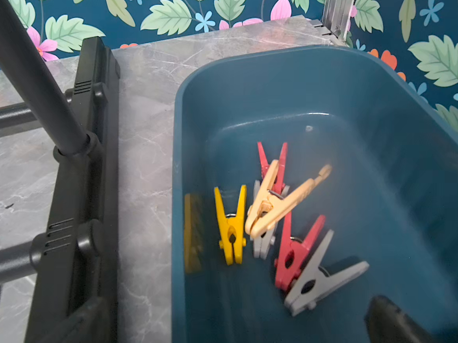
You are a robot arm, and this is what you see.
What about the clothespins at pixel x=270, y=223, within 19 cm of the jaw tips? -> yes
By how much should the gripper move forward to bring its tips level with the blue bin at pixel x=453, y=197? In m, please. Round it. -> 0.08
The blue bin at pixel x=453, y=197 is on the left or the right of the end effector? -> right
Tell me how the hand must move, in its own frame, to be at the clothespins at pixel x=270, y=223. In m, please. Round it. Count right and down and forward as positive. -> [0.03, 0.04, 0.09]
